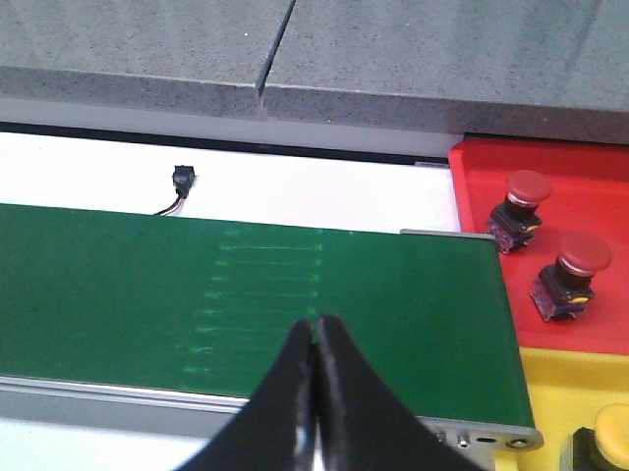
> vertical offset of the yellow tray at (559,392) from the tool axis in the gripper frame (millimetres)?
down 179 millimetres
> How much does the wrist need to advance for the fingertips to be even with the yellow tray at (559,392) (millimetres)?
~207 millimetres
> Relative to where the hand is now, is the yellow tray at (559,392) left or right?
right
